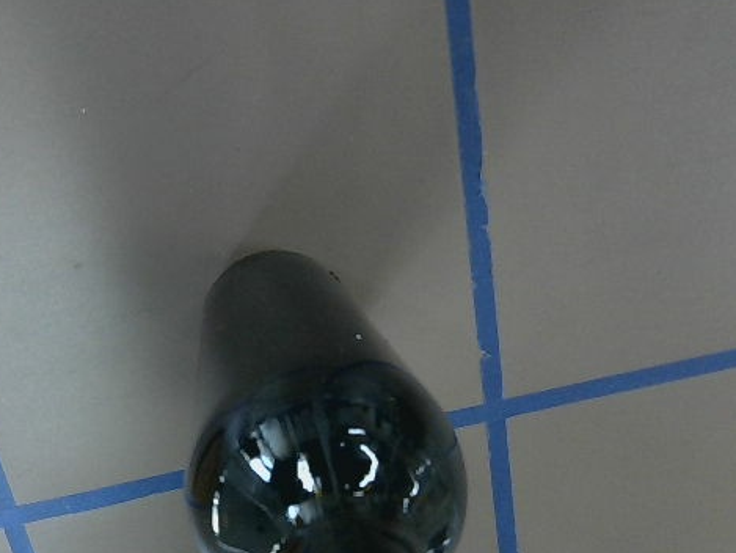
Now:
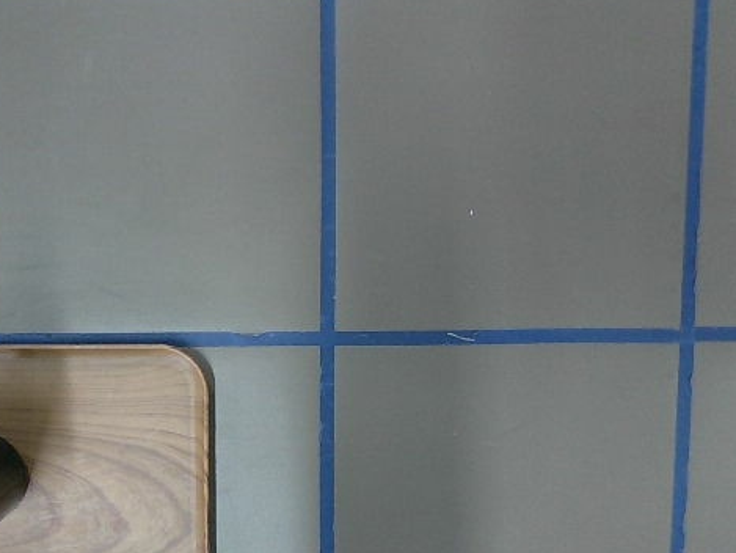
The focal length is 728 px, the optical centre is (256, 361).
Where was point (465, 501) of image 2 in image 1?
[133, 222]
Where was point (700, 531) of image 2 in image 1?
[511, 190]
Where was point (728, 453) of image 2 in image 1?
[542, 47]
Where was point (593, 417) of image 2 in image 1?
[308, 29]
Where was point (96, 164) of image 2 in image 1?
out of view
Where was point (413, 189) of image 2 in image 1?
out of view
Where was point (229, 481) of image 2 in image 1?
out of view
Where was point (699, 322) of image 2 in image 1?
out of view
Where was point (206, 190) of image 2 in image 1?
out of view
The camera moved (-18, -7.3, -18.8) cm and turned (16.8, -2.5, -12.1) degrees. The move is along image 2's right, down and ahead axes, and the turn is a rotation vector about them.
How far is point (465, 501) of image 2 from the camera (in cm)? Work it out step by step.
Same point in image 1: (133, 222)
Lens distortion: small
Without the rotation = (133, 222) rotated by (-16.8, 2.5, 12.1) degrees = (176, 417)
Shift in x = 176 - 465 = -289 px
Pixels from centre = 176 - 256 = -80 px
Depth = (focal length * move right - pixels from centre * move ahead) / shift = (728 * (-18) - (-80) * (-18.8)) / (-289) = (-13104 - 1504) / (-289) = -14608 / (-289) = 50.5 cm
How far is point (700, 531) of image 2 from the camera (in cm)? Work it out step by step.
Same point in image 1: (511, 190)
Lens distortion: small
Without the rotation = (511, 190) rotated by (-16.8, 2.5, 12.1) degrees = (551, 464)
Shift in x = 551 - 700 = -149 px
Pixels from centre = 551 - 256 = 295 px
Depth = (focal length * move right - pixels from centre * move ahead) / shift = (728 * (-18) - 295 * (-18.8)) / (-149) = (-13104 - (-5546)) / (-149) = -7558 / (-149) = 50.7 cm
